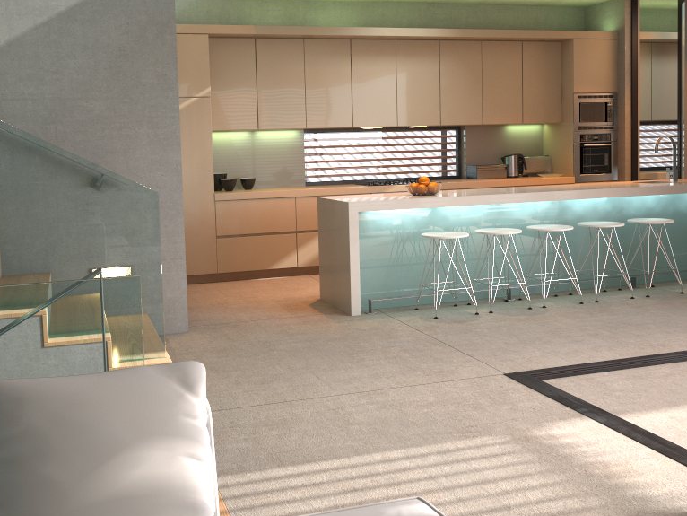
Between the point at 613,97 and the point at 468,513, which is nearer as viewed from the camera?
the point at 468,513

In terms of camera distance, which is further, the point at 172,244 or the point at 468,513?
the point at 172,244

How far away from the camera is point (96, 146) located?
5.49m

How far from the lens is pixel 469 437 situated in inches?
146

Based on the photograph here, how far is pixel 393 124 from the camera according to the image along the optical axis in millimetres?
8649

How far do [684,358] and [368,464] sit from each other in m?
2.49

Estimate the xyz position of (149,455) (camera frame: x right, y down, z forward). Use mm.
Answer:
(-406, 411, 1670)

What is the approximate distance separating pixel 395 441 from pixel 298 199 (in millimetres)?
4767

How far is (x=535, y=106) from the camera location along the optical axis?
922cm

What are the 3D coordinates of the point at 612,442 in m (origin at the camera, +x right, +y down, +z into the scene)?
(1.18, 0.81, 3.61)

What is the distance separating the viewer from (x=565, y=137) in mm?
9324

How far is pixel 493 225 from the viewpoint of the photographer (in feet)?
22.4

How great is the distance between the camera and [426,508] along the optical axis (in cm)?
216

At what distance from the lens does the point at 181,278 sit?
19.1 ft

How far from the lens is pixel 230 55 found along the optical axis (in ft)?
26.1

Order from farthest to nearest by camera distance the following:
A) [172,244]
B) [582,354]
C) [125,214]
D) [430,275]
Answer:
1. [430,275]
2. [172,244]
3. [582,354]
4. [125,214]

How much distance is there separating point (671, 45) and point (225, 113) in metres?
5.62

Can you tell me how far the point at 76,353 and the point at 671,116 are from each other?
9.22 metres

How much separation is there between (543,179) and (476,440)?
5.93 m

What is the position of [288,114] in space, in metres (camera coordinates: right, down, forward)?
(-0.58, -1.51, 8.24)

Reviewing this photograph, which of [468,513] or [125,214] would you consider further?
[125,214]

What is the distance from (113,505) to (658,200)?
22.0 ft

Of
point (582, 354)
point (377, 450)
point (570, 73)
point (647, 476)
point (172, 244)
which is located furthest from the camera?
point (570, 73)
